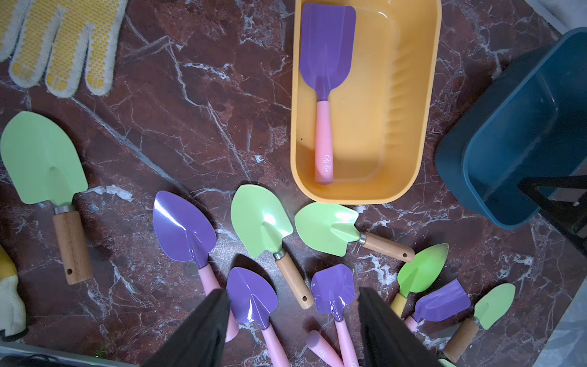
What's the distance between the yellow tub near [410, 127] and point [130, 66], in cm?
Roughly 35.2 centimeters
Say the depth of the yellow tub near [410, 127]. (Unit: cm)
Roughly 26.7 centimeters
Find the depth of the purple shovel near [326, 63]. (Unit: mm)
Roughly 262 millimeters
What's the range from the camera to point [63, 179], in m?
Roughly 0.248 meters
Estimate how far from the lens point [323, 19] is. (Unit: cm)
Roughly 24.7 centimeters
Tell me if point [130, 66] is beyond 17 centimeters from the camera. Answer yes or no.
Yes
